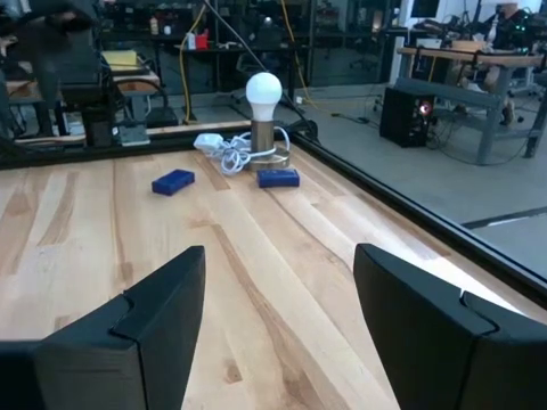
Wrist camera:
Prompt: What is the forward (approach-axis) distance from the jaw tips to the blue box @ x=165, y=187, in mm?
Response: 414

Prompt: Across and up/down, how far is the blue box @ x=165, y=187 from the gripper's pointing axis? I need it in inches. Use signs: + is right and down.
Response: [-5.5, 4.3]

